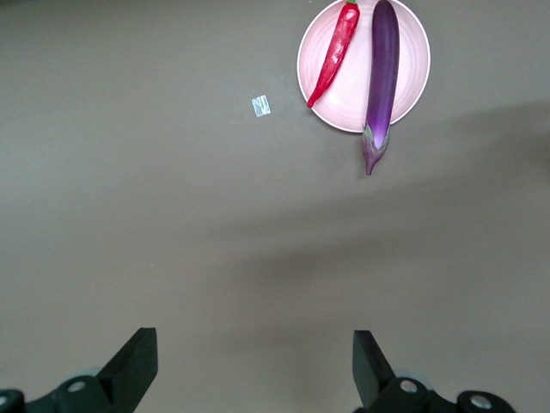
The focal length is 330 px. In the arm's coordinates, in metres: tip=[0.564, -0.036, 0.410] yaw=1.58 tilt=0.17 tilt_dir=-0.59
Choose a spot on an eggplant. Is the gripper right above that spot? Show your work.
Eggplant: at (381, 59)
Going straight down, the gripper lands at: (294, 192)
Error right in the picture ≈ 0.130 m
Error up in the picture ≈ 0.199 m
Picture right, in the arm's axes = (cos(yaw), sin(yaw)) = (cos(1.58), sin(1.58)) = (-0.009, 1.000)
Picture up, in the arm's axes = (-sin(yaw), cos(yaw)) = (-1.000, -0.009)
Move = error right * picture right + error up * picture up = 0.130 * (-0.009, 1.000) + 0.199 * (-1.000, -0.009) = (-0.200, 0.128) m
Goal = tip + move = (0.564, -0.036) + (-0.200, 0.128) = (0.364, 0.092) m
Length of the move = sqrt((-0.200)^2 + 0.128^2) = 0.237 m
Lined up (within 0.02 m)? 0.237 >= 0.02, so no
